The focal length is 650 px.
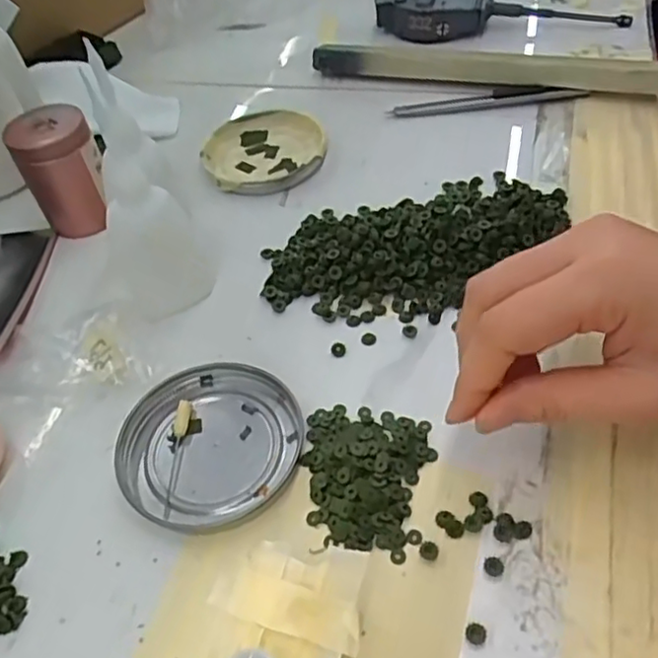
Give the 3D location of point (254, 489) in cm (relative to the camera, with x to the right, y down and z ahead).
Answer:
(-3.1, 6.7, 27.1)

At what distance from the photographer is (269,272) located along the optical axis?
354 millimetres

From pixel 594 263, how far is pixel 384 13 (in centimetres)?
37.7

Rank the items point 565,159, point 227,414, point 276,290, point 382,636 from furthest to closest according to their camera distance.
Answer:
point 565,159 → point 276,290 → point 227,414 → point 382,636

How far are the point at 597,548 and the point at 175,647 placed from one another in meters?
0.16

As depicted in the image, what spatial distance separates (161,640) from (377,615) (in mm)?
79

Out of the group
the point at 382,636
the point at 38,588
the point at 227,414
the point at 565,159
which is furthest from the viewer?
the point at 565,159

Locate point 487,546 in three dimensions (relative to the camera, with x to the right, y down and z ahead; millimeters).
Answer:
(60, 82, 246)

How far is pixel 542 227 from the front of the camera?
345 mm

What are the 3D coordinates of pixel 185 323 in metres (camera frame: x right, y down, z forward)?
(-0.074, -0.003, 0.337)

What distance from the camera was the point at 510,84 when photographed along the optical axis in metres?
0.43

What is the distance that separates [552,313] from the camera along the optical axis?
214 millimetres

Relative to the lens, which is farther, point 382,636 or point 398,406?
point 398,406

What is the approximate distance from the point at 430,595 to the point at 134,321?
0.20 metres

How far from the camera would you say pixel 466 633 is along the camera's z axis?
8.91 inches

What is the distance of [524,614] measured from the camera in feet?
0.76

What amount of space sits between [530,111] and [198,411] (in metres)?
0.29

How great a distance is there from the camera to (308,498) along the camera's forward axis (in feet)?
0.87

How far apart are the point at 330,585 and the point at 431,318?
150 mm

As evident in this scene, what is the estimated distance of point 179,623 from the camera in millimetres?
240

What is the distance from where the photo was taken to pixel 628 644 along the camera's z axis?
0.22 m

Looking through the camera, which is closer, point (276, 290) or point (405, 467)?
point (405, 467)

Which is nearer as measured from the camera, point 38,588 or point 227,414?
point 38,588
